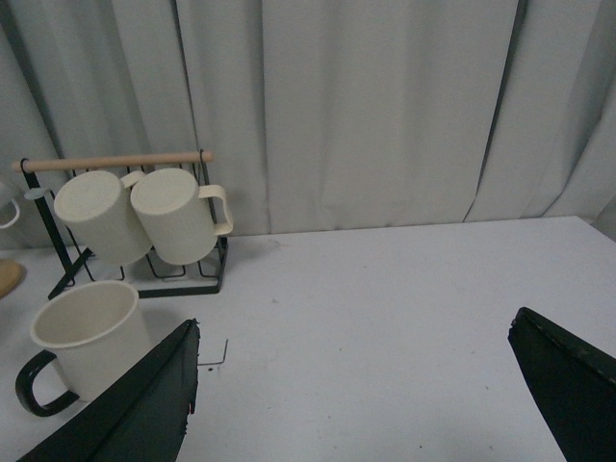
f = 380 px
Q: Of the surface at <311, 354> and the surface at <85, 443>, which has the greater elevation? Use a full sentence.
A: Of the surface at <311, 354> and the surface at <85, 443>, the surface at <85, 443> is higher.
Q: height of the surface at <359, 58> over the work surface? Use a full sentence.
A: The surface at <359, 58> is 28 centimetres above the work surface.
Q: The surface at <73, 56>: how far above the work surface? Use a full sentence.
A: Measured up from the work surface, the surface at <73, 56> is at 29 centimetres.
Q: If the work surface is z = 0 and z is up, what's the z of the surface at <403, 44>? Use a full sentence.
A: The surface at <403, 44> is 30 centimetres above the work surface.
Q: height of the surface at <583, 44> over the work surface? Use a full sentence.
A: Measured up from the work surface, the surface at <583, 44> is at 29 centimetres.
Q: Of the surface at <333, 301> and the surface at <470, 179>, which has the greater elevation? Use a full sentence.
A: The one that's higher is the surface at <470, 179>.
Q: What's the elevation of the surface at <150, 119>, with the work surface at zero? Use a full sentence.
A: The surface at <150, 119> is 21 centimetres above the work surface.
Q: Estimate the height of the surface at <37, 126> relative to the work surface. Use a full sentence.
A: The surface at <37, 126> is 21 centimetres above the work surface.
